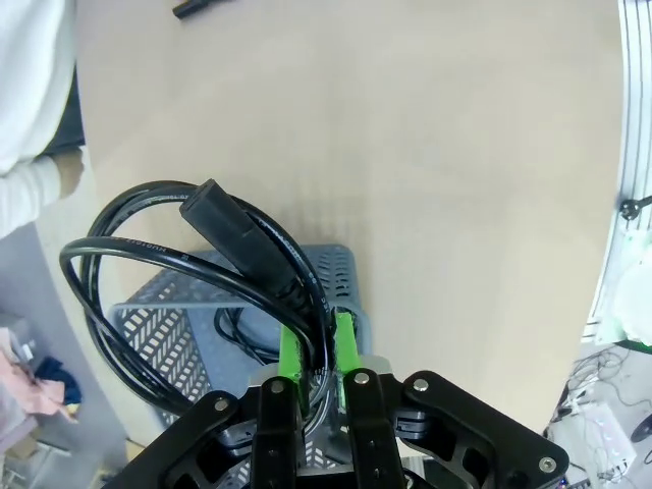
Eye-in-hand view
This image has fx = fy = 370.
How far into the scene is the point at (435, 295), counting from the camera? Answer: 39 cm.
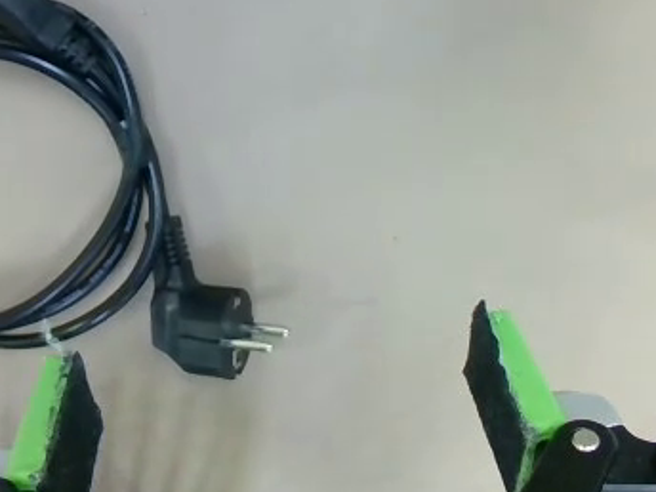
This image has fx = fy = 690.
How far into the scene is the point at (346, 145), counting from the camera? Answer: 27 cm.
